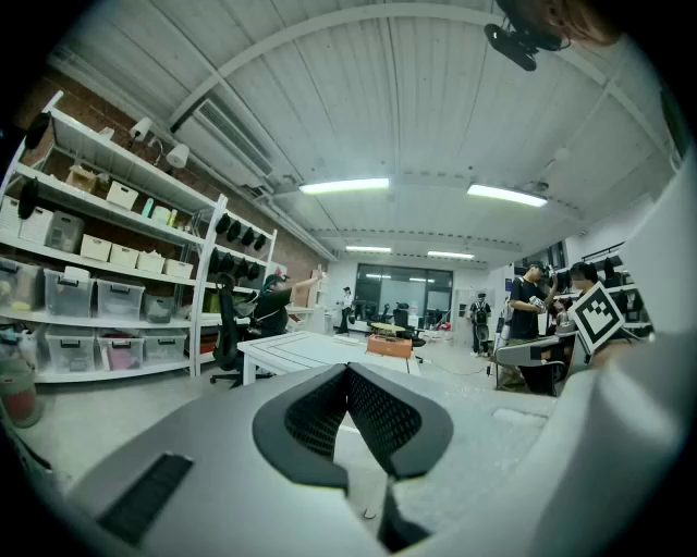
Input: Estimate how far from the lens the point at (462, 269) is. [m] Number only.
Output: 4.872
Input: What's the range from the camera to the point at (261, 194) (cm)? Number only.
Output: 239.3
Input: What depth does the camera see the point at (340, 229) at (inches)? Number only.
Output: 169.9
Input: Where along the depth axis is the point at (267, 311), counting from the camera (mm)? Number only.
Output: 1493
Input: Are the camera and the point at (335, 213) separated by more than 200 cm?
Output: yes
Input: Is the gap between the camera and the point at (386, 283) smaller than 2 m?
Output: no
